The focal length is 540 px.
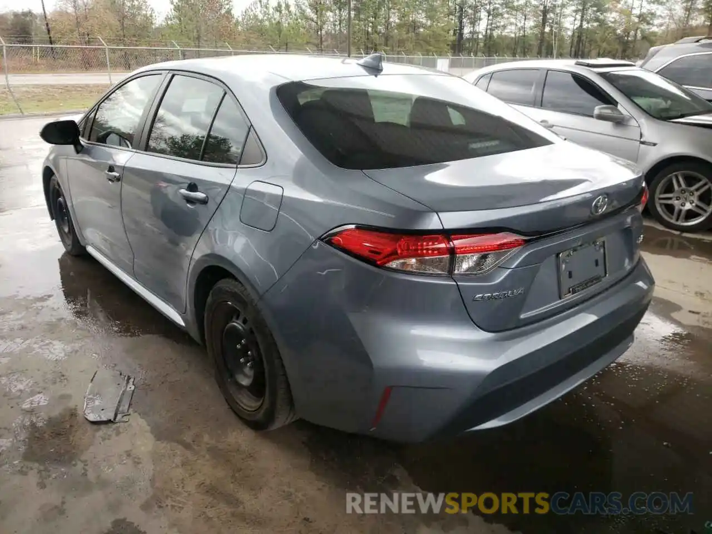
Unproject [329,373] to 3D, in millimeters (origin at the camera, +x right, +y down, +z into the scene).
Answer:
(-92, 371, 1892)

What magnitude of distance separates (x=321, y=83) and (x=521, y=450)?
72.6 inches

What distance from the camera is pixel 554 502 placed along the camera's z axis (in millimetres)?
2104

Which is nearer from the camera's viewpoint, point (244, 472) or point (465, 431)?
point (465, 431)

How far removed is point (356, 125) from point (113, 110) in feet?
6.66

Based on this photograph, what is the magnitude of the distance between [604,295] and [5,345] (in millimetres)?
3284

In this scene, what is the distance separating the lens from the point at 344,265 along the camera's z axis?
5.77 ft

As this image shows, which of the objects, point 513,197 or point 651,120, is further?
point 651,120

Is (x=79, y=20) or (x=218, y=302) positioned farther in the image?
(x=79, y=20)

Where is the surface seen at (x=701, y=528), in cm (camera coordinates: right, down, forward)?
(126, 96, 198)

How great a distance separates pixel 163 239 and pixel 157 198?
206 millimetres

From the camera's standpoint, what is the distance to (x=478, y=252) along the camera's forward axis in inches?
65.7

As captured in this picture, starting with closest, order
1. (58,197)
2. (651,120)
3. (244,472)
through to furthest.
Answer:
(244,472)
(58,197)
(651,120)

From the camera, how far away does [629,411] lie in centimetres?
263

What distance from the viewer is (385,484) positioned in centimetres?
218

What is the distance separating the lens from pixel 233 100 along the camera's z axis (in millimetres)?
2391

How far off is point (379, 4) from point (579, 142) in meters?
35.6

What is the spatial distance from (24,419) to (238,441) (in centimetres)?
107

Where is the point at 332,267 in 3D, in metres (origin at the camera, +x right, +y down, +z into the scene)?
(-0.08, 0.00, 1.79)

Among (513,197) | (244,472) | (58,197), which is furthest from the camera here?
(58,197)

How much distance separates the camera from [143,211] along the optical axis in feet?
9.30

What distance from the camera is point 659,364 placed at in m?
3.05

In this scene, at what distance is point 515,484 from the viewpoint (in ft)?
7.16
